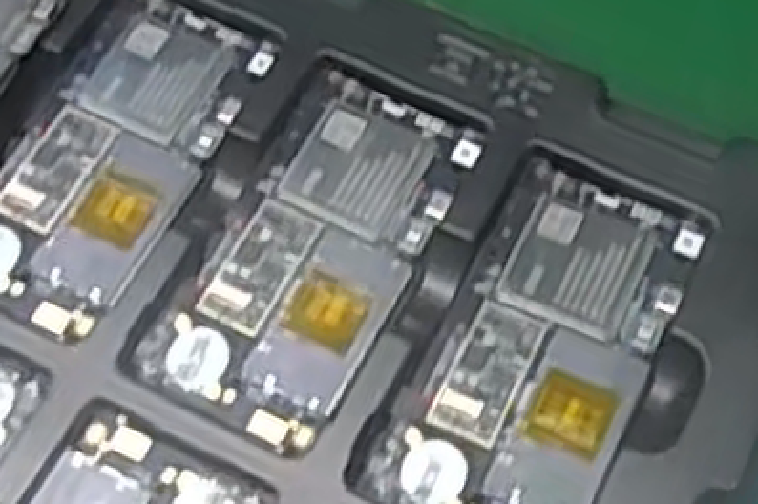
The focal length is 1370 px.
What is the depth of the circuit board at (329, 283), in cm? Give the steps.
Edge pixels: (402, 96), (217, 418)
Physical size ≈ 12.4 cm
Apparent size = √((402 − 217)² + (418 − 96)²) = 371 px
Depth = focal length × physical size / apparent size = 1370 × 12.4 / 371 = 45.8 cm
